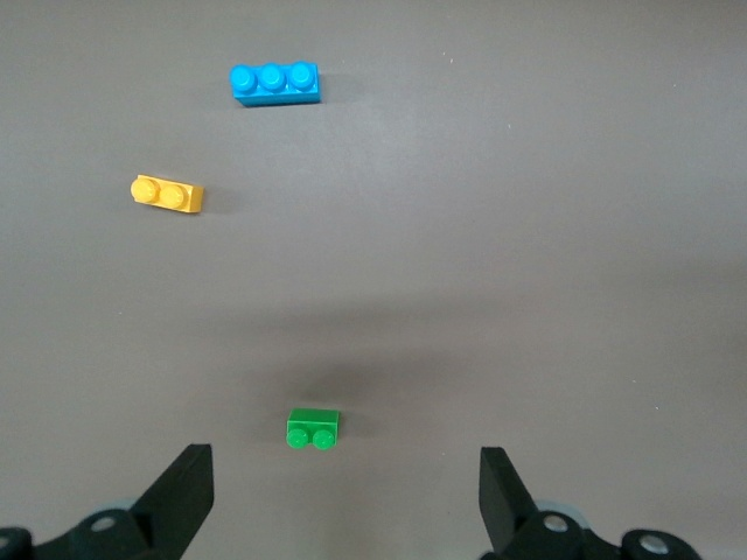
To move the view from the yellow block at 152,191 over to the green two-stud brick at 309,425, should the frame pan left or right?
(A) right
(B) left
A

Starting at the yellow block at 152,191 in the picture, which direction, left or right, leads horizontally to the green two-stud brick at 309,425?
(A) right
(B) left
A

